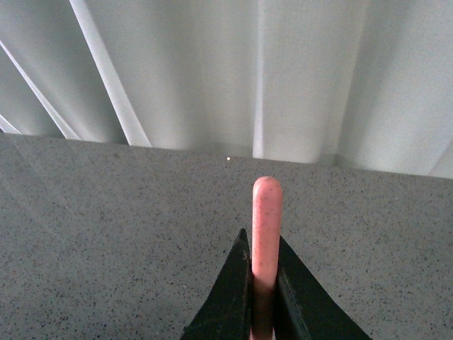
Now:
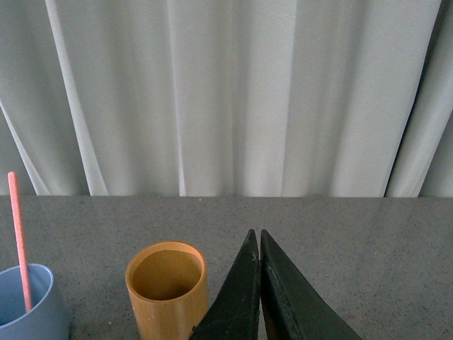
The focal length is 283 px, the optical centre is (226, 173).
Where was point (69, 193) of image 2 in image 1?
[102, 140]
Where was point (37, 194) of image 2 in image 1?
[66, 137]
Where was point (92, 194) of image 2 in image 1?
[130, 143]
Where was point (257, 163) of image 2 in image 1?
[401, 121]
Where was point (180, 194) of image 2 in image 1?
[255, 154]
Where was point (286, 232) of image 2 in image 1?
[446, 264]
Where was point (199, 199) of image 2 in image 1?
[284, 170]
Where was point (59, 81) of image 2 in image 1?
out of view
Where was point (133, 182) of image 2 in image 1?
[185, 133]
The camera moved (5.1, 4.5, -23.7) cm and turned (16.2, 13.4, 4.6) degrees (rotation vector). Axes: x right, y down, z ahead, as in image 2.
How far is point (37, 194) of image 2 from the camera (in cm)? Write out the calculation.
Match in image 1: (66, 137)
Lens distortion: small
Corrected for the turn = (66, 137) rotated by (-16.2, -13.4, -4.6) degrees = (-39, 237)
Parallax in x = -39 − 37 = -76 px
Pixels from centre = -39 − 226 = -265 px
Depth = (focal length × move right − pixels from centre × move ahead) / parallax = (283 × 5.1 − (-265) × (-23.7)) / (-76) = (1443.3 − 6280.5) / (-76) = -4837.2 / (-76) = 63.6 cm
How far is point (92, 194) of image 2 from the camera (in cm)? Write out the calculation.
Match in image 1: (130, 143)
Lens distortion: small
Corrected for the turn = (130, 143) rotated by (-16.2, -13.4, -4.6) degrees = (47, 237)
Parallax in x = 47 − 92 = -45 px
Pixels from centre = 47 − 226 = -179 px
Depth = (focal length × move right − pixels from centre × move ahead) / parallax = (283 × 5.1 − (-179) × (-23.7)) / (-45) = (1443.3 − 4242.3) / (-45) = -2799 / (-45) = 62.2 cm
